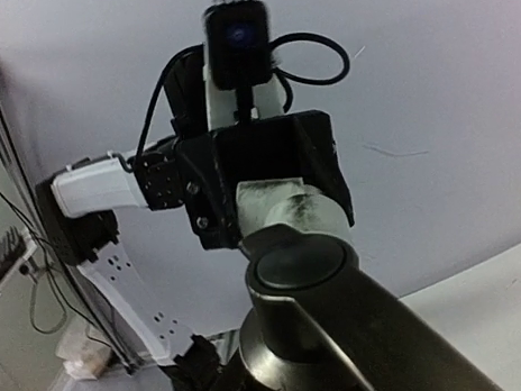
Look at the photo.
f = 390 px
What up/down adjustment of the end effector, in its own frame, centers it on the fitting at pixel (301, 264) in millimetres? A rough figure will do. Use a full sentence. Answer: According to the wrist camera, the fitting at pixel (301, 264) sits relative to the claw's center line at 38 mm up.
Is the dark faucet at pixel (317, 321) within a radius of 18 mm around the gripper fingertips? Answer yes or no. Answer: No.
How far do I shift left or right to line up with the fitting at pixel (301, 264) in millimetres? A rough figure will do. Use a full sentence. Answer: The horizontal offset in the image from the tool tip to the fitting at pixel (301, 264) is 6 mm to the left.
